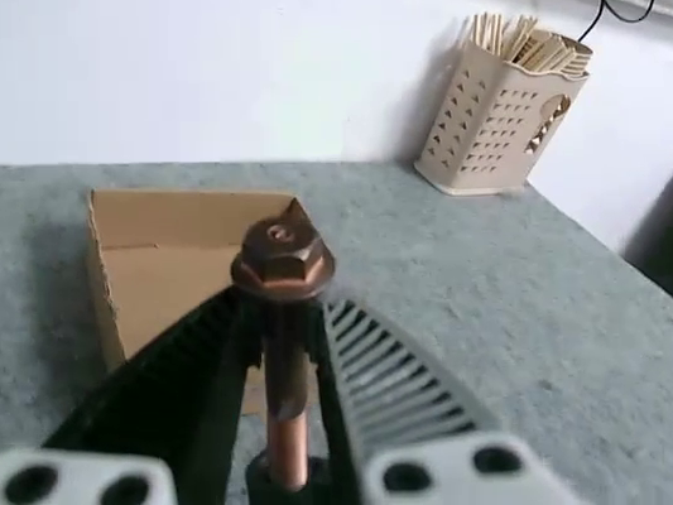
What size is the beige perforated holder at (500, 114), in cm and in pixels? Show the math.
Real size: about 15.5 cm
Edge pixels: (470, 193), (522, 70)
Size in pixels = sqrt((522 - 470)^2 + (193 - 70)^2) = 134 px
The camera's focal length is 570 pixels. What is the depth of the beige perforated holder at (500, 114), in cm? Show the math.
Distance = focal length * real size / size in pixels = 570 * 15.5 / 134 = 65.9 cm
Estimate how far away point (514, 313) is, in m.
0.49
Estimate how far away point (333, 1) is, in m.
0.52
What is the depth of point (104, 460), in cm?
7.4
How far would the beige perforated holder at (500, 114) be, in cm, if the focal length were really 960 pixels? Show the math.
Distance = focal length * real size / size in pixels = 960 * 15.5 / 134 = 111.0 cm
